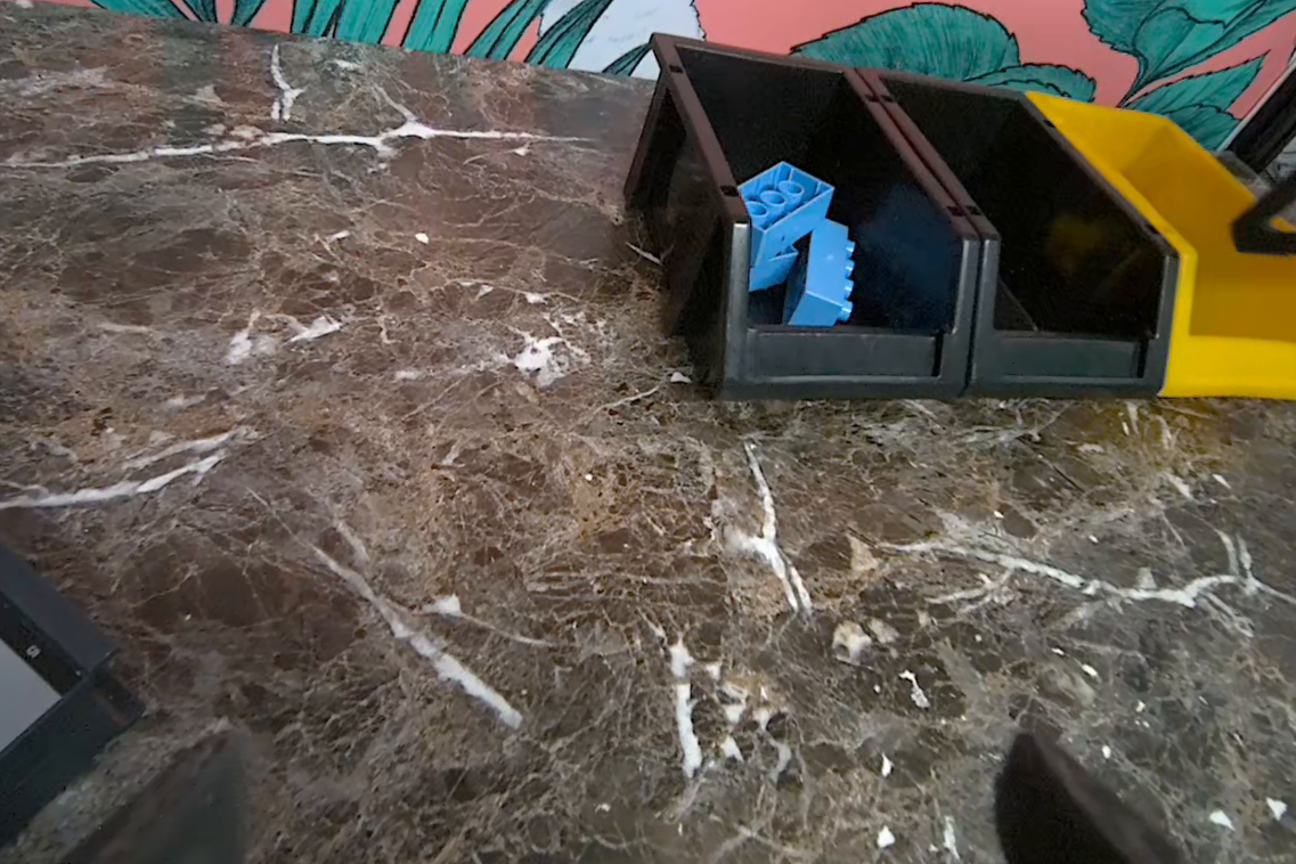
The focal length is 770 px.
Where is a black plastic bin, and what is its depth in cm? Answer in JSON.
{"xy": [746, 112], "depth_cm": 42.1}
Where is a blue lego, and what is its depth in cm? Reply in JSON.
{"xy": [822, 278], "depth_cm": 36.3}
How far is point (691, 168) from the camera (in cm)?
36.0
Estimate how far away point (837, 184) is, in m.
0.420
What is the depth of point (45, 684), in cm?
17.6
